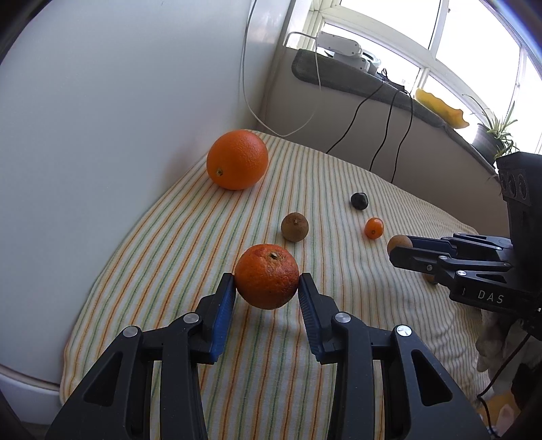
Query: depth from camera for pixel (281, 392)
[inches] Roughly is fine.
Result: Close to 4 inches.
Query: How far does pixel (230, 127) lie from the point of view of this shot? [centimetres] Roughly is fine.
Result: Depth: 32 centimetres.
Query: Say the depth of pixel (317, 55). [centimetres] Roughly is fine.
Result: It's 35 centimetres away.
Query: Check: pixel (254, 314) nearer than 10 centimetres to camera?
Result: no
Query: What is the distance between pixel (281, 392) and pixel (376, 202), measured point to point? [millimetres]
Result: Looks like 278 millimetres.
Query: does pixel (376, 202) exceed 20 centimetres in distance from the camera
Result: yes
